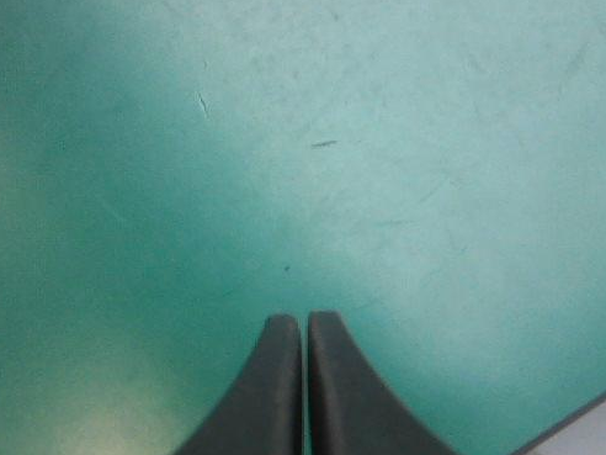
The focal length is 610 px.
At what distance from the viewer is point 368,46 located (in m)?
0.26

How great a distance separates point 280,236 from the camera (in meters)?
0.25

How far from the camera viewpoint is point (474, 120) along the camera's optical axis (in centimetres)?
24.8

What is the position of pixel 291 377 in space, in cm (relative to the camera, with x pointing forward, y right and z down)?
(9.2, -0.2, 2.2)

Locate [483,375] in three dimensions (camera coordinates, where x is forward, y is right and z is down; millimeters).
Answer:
(235, 68, 56)

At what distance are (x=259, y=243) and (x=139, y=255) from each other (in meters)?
0.05

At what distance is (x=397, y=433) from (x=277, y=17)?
0.710 ft

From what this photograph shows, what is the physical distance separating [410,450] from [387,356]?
0.17 meters

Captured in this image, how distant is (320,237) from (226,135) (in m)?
0.06

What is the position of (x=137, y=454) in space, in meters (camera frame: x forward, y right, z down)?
(0.239, -0.064, 0.087)

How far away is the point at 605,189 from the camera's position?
241 mm

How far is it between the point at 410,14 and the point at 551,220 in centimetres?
10.2

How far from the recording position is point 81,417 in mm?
242

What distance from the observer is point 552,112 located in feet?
0.81

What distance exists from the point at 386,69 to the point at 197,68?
80 mm

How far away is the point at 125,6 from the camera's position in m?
0.26

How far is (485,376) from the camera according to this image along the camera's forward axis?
0.771ft

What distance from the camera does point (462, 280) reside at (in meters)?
0.24
